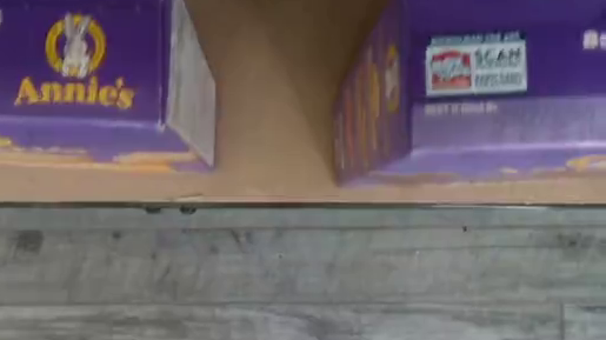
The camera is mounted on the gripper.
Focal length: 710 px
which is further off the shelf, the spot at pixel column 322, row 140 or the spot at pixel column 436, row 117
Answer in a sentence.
It's the spot at pixel column 436, row 117.

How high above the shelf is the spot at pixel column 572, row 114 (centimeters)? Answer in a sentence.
It's 20.2cm up.

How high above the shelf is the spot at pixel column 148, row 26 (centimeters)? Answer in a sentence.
It's 20.1cm up.

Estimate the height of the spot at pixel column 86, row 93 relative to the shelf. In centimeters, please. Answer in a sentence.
Its height is 20.0cm.

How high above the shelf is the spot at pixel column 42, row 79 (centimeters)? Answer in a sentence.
Its height is 20.0cm.

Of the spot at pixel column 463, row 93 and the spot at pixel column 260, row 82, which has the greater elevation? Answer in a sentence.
The spot at pixel column 463, row 93 is higher.

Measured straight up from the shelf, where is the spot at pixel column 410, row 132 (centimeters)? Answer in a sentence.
Its height is 20.0cm.

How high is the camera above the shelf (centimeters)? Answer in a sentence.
The camera is at 38.6cm.

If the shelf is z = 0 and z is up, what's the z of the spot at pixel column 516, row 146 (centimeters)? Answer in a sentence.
Its height is 20.0cm.

